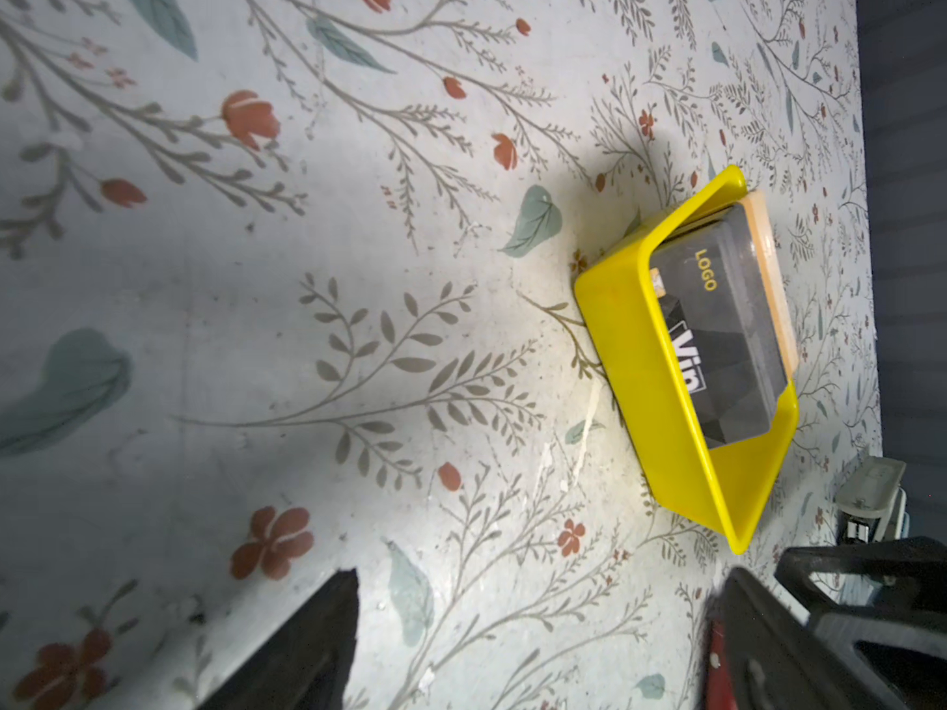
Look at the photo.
What forward advance puts the fingertips level with the yellow tray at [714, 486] in metres?

0.065 meters

Compute the lateral displacement of the yellow tray from the center of the fingertips. [metres]

0.069 meters to the right

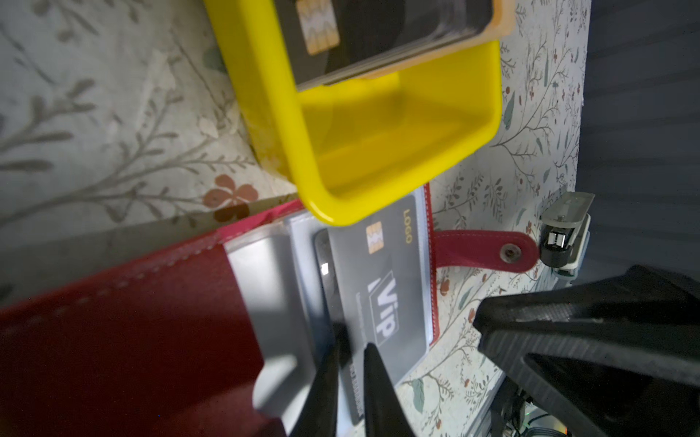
Compute the lateral displacement of the red card holder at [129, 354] from the center of the fingertips. [metres]

0.050 meters to the left

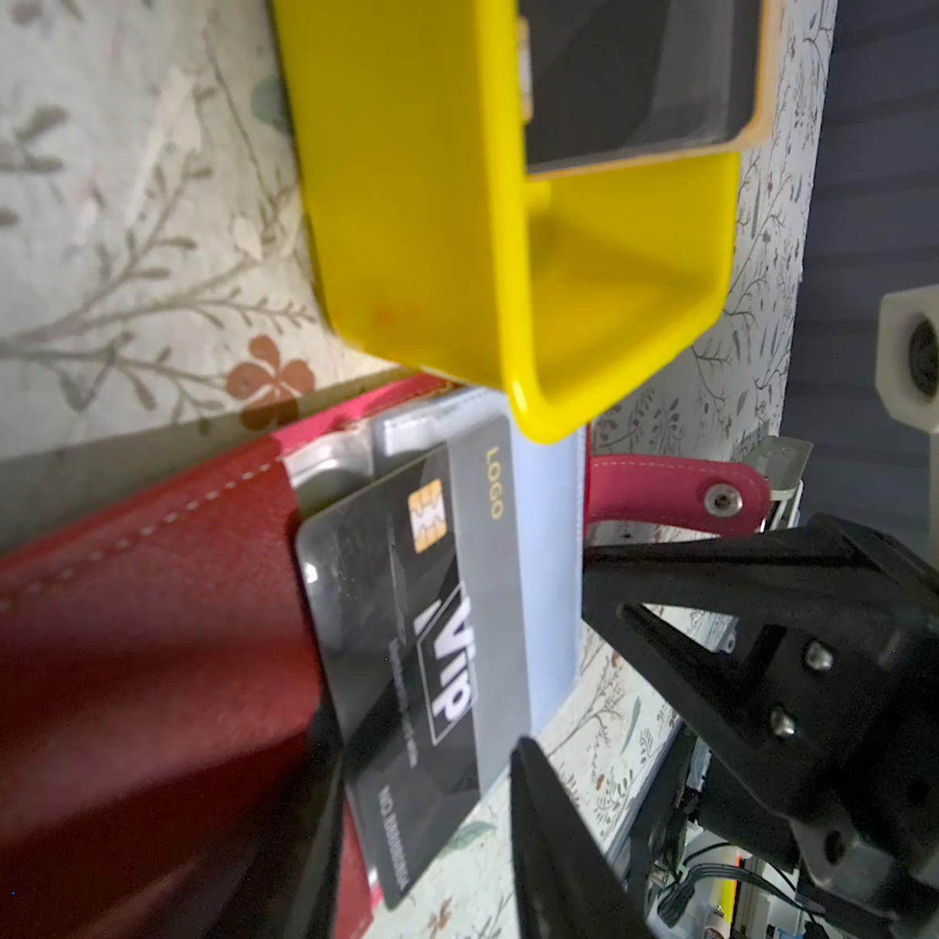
Compute the lateral displacement of the red card holder at [3, 764] from the center of the fingertips. [metres]

0.043 meters to the left

